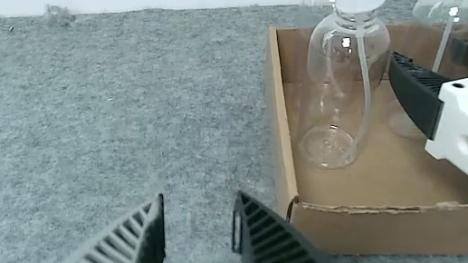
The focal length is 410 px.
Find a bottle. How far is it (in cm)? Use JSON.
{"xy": [348, 50], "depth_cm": 22.4}
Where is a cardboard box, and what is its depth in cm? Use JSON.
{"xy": [406, 189], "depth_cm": 26.1}
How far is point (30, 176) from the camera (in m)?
0.295
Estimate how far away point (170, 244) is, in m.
0.245
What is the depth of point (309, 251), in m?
0.102
